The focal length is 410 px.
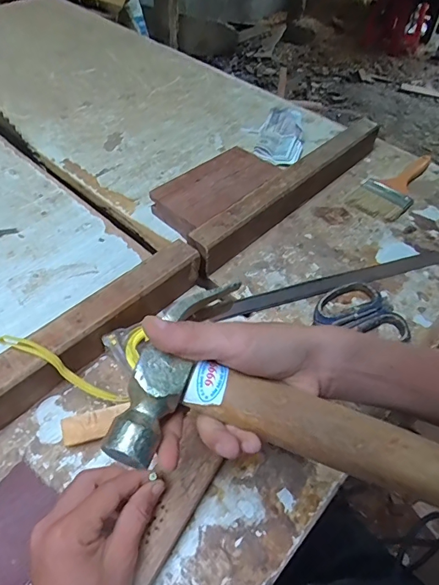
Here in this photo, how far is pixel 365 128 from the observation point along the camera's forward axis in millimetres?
644

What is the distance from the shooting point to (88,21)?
104.4cm

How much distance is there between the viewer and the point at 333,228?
1.787ft

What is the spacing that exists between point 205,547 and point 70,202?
0.440m

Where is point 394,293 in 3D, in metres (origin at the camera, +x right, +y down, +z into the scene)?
(0.202, 0.001, 0.475)

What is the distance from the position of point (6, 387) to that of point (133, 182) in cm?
35.6

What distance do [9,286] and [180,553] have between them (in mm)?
322

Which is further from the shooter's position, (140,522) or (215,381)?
(140,522)

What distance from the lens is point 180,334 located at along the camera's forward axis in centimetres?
22.2

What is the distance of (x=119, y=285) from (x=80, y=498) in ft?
0.636

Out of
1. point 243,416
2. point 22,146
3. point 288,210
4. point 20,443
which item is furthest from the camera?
point 22,146

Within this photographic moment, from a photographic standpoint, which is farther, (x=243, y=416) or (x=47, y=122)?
(x=47, y=122)

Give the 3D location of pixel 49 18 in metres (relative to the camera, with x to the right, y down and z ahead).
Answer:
(-0.421, -0.680, 1.022)

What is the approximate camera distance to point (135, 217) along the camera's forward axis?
54.3 centimetres

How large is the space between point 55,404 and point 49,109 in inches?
22.36

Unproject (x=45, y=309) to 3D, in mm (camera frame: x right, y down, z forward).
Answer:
(-184, 18, 437)

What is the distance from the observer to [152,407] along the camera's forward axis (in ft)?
0.718

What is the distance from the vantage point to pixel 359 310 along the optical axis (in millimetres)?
440

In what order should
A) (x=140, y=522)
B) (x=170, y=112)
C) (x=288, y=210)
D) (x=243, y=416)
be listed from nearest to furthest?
(x=243, y=416) → (x=140, y=522) → (x=288, y=210) → (x=170, y=112)

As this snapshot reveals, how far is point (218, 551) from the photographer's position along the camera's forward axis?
0.303 metres

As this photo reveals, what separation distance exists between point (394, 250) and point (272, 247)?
0.154 metres

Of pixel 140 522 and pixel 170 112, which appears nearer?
pixel 140 522

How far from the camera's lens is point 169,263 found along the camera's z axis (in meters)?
0.421
